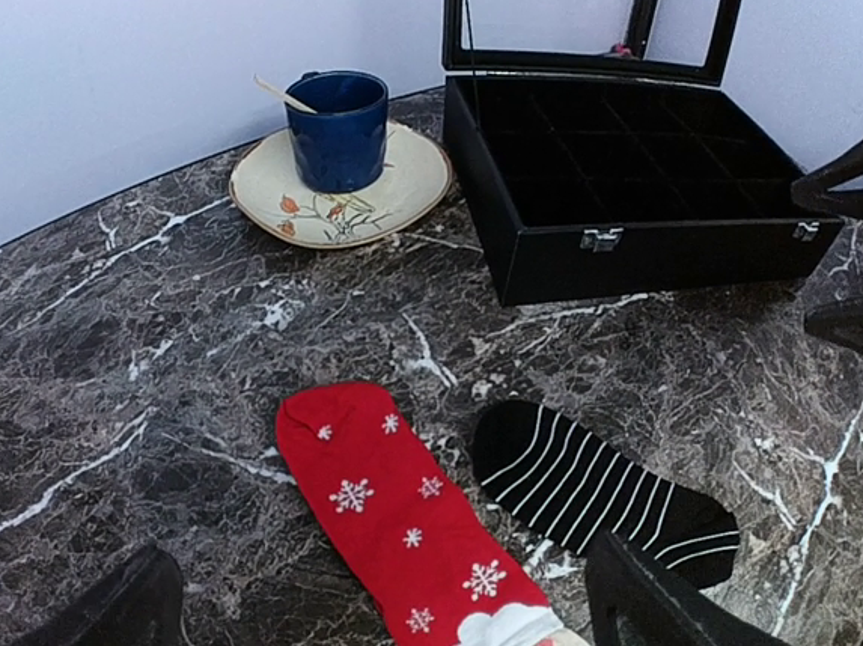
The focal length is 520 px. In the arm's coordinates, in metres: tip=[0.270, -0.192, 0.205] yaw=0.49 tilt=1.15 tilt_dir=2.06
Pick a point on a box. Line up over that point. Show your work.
Box: pixel (657, 247)
Where the gripper would land: (385, 644)
Gap right in the image ≈ 0.210 m
Gap up in the image ≈ 0.238 m
Image right, in the arm's axes = (cos(yaw), sin(yaw)) = (cos(0.49), sin(0.49)) = (0.882, 0.471)
Image up, in the arm's axes = (-sin(yaw), cos(yaw)) = (-0.471, 0.882)
Move = gap right × image right + gap up × image up = 0.210 × (0.882, 0.471) + 0.238 × (-0.471, 0.882) = (0.073, 0.309) m
Target = tip + move = (0.270, -0.192) + (0.073, 0.309) = (0.343, 0.117) m
Distance to move = √(0.073² + 0.309²) = 0.318 m
Lined up to begin with (within 0.02 m)? 0.318 ≥ 0.02, so no
